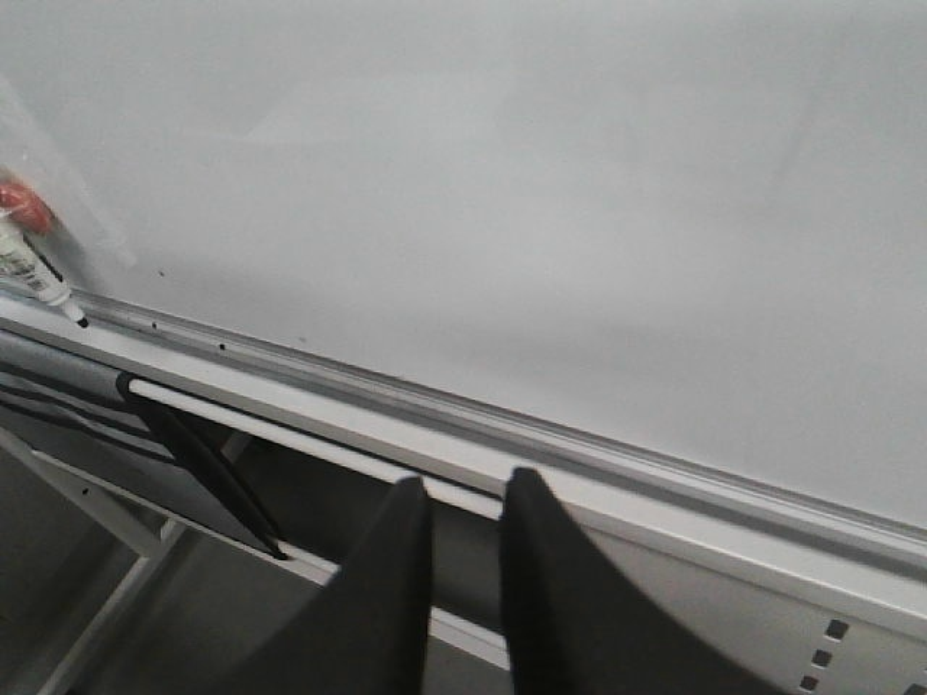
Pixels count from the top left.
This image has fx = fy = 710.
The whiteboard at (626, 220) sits 18.8 cm from the camera.
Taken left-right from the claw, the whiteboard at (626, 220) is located 4.2 cm right.
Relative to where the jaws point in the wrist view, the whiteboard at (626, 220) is 3.3 cm up.
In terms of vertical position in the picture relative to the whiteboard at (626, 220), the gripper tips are further down.
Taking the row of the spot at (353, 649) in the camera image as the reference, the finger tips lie above it.
